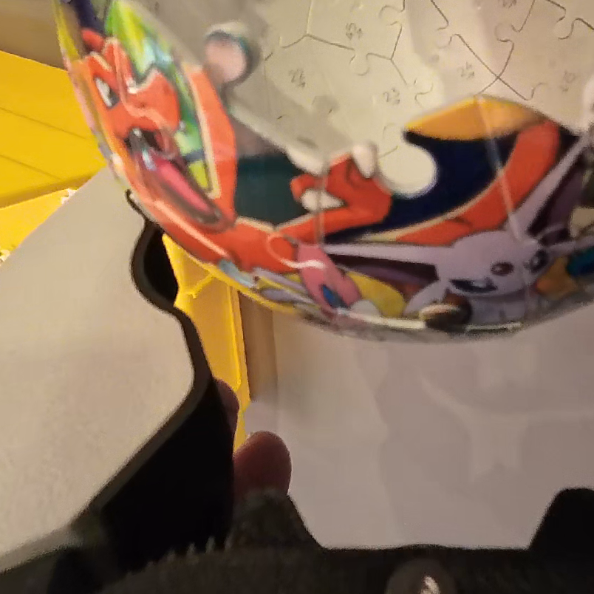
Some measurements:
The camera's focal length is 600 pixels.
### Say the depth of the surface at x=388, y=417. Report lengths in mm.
318

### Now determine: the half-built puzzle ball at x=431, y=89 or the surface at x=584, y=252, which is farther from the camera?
half-built puzzle ball at x=431, y=89

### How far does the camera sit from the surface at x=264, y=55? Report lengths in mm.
149

